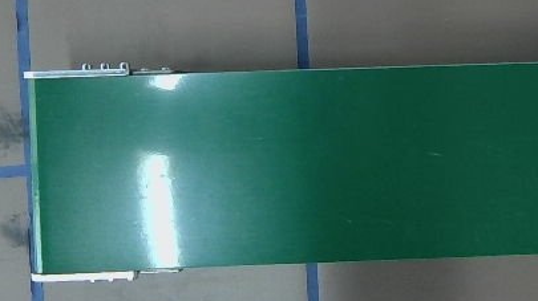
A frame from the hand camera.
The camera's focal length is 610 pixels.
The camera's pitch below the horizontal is 83°.
